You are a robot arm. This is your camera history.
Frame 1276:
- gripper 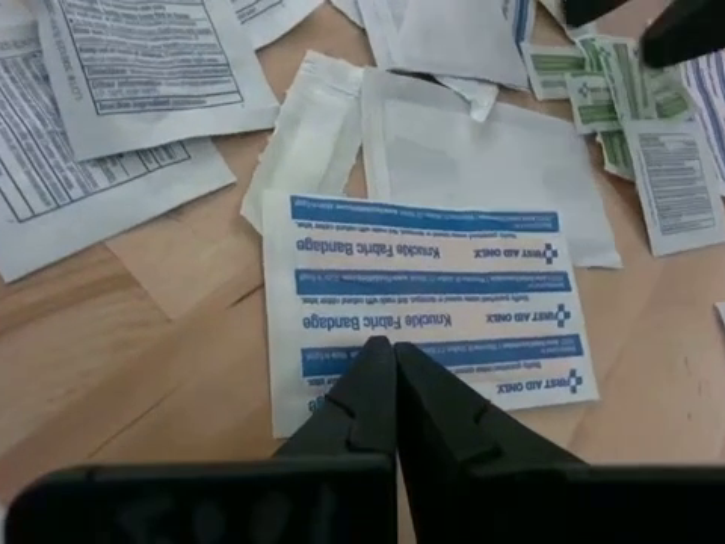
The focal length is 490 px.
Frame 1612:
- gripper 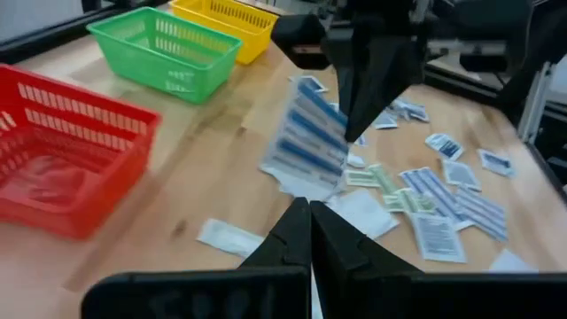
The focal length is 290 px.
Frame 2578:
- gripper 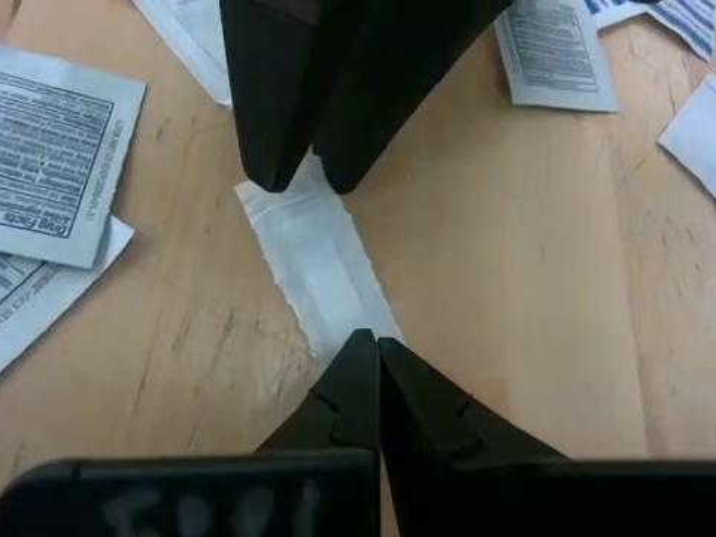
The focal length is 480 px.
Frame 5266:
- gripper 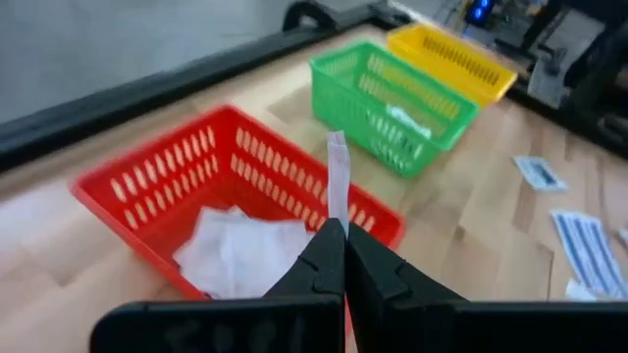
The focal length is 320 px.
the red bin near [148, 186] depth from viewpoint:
19.7 centimetres
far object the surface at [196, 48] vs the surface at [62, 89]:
the surface at [196, 48]
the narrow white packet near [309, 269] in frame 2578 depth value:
11.3 centimetres
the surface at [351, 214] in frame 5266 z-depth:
21.2 centimetres
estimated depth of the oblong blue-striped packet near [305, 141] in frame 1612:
18.5 centimetres
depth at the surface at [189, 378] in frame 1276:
9.4 centimetres
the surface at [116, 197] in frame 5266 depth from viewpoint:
17.9 centimetres
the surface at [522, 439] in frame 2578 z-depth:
6.4 centimetres
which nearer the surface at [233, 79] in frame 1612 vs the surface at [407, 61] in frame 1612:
the surface at [407, 61] in frame 1612
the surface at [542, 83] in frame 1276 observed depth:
17.1 centimetres
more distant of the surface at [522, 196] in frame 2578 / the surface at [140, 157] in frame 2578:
the surface at [522, 196] in frame 2578
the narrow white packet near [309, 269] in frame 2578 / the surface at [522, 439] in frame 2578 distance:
6.3 centimetres
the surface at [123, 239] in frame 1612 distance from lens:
21.8 centimetres
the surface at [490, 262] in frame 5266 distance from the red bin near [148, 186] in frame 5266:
26.8 centimetres
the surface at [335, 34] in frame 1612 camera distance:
22.3 centimetres
